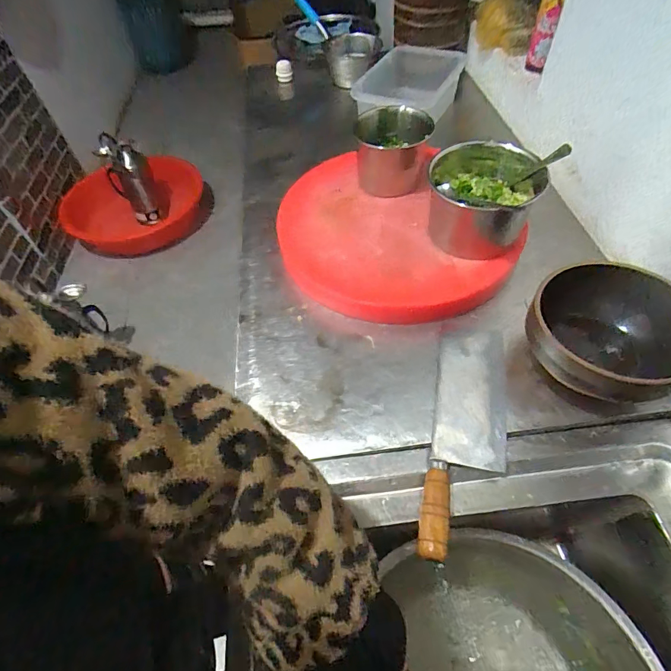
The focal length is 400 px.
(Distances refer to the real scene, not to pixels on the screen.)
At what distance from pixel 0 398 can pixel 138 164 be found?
192.8 centimetres

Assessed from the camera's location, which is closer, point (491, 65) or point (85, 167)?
point (491, 65)

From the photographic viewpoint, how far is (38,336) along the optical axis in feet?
0.572

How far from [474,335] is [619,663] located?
43.5 centimetres

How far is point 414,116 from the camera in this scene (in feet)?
2.182

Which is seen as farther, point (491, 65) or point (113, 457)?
point (491, 65)

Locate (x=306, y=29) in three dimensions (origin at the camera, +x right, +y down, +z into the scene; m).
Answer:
(-0.109, -1.136, 1.480)

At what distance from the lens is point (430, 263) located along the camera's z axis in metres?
0.598

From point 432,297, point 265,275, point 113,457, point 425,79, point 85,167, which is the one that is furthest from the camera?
point 85,167

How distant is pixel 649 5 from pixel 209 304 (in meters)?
1.561

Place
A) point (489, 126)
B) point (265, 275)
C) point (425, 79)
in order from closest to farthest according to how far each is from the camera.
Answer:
point (265, 275) < point (489, 126) < point (425, 79)

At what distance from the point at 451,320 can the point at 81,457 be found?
50.5 centimetres

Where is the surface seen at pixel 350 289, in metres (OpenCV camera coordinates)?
(0.022, -0.068, 0.586)

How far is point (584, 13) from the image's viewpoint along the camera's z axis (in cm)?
60.3

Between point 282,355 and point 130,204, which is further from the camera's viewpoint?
point 130,204

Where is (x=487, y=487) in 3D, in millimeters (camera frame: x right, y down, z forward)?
(177, 177, 467)

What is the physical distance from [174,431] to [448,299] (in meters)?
0.443

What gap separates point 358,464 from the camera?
483 mm

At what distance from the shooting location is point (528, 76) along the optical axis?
0.806m

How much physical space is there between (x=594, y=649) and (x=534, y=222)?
607 mm

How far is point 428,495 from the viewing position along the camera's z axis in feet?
1.426

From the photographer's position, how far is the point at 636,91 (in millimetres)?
543

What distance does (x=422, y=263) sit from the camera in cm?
60.2
